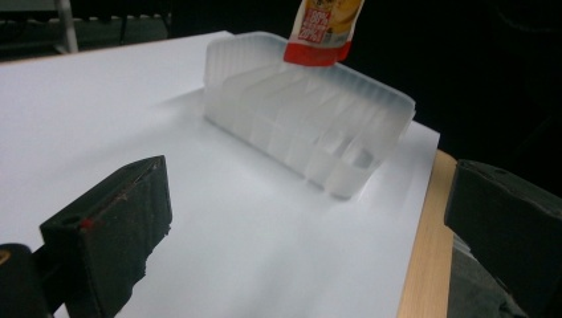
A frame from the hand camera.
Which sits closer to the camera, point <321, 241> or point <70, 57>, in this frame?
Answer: point <321, 241>
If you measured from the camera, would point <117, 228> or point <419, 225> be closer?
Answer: point <117, 228>
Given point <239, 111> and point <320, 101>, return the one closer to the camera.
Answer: point <239, 111>
